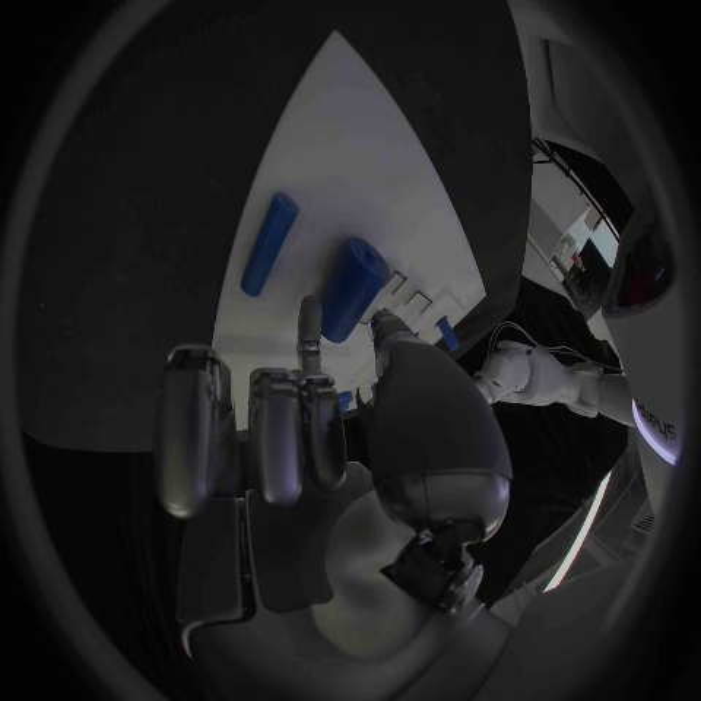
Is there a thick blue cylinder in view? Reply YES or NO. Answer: YES
